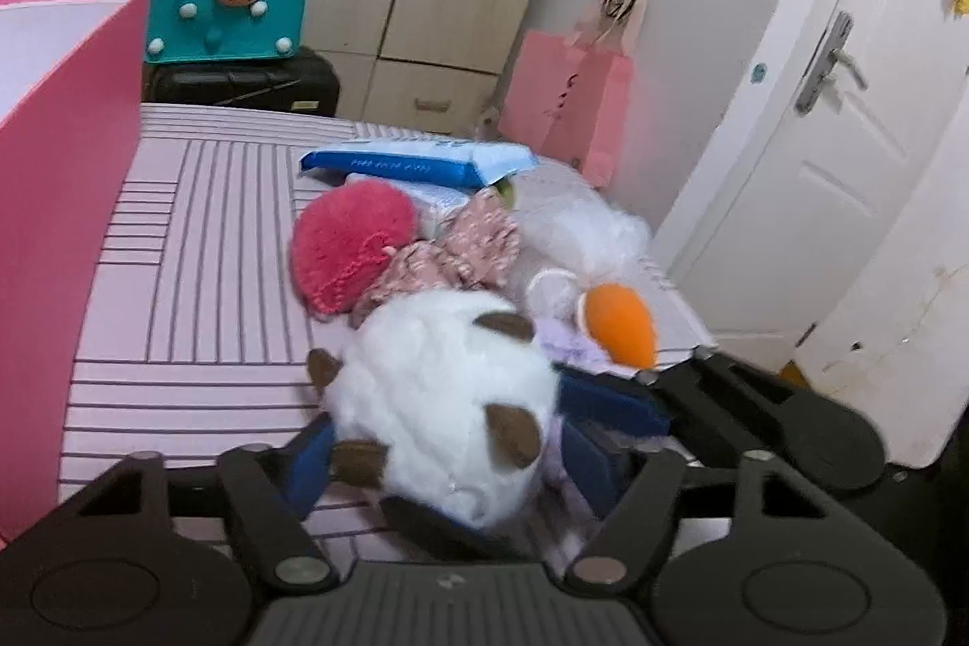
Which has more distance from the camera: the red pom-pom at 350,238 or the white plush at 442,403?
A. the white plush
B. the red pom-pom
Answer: B.
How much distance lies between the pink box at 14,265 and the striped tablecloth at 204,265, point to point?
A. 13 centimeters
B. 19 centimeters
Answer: A.
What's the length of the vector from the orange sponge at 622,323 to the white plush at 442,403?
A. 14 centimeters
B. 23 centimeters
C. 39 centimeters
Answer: A.
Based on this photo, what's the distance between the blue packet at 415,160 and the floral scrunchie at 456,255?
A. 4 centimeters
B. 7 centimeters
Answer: B.
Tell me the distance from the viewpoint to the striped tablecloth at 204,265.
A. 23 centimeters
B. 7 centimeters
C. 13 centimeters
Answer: A.
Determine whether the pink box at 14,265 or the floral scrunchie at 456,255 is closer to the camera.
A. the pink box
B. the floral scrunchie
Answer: A.
